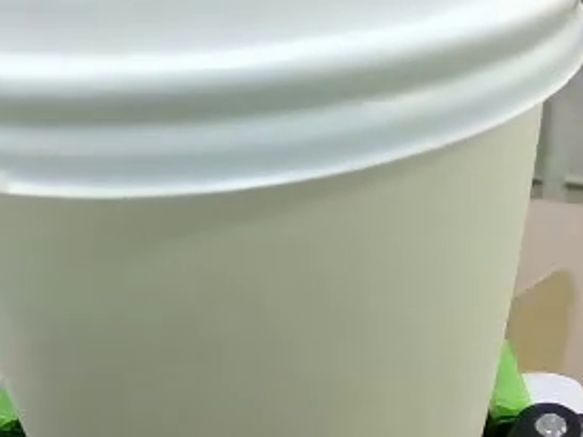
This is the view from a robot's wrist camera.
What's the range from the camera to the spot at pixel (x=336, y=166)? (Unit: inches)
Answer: Its depth is about 2.4 in.
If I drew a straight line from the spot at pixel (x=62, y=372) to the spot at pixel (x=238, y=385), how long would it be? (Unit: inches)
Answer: I get 0.7 in.
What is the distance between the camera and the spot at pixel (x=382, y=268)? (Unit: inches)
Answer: About 2.8 in.
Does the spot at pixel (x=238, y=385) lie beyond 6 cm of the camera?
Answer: Yes
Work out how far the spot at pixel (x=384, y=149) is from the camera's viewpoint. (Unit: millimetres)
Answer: Estimated at 62 mm.
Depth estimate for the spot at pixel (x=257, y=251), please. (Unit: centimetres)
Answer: 6.6 cm.
